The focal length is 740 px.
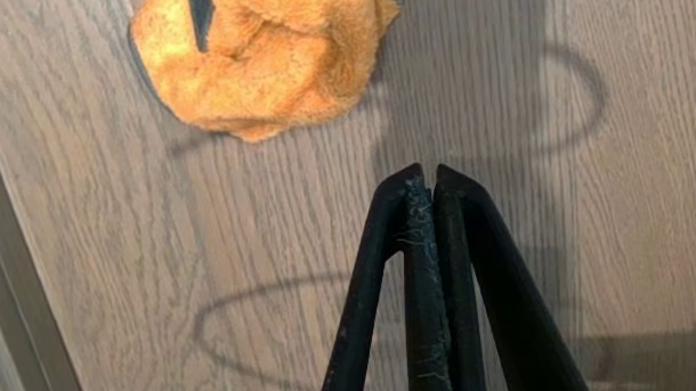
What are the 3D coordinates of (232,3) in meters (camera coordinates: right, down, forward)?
(-0.062, -0.102, 0.407)

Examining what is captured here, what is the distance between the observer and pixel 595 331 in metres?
0.525

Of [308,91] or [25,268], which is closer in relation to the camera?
[308,91]

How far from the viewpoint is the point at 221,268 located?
517 mm

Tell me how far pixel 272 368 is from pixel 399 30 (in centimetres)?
26.0

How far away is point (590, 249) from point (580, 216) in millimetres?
26

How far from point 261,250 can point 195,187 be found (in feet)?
0.202

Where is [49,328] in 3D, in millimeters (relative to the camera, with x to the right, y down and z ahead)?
(-211, 95, 526)

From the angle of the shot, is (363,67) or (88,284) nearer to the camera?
(363,67)

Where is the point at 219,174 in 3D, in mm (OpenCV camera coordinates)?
(-84, -13, 493)

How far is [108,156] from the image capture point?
0.489m

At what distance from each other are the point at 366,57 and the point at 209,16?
96 mm

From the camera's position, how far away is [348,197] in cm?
49.6

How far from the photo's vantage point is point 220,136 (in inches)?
19.05

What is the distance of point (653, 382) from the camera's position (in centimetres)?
53.8

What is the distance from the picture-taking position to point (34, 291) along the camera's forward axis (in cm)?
51.6

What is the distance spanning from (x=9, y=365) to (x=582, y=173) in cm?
39.1

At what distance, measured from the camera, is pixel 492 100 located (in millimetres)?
469

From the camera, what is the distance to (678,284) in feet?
1.668

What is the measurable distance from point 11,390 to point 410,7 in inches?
13.86
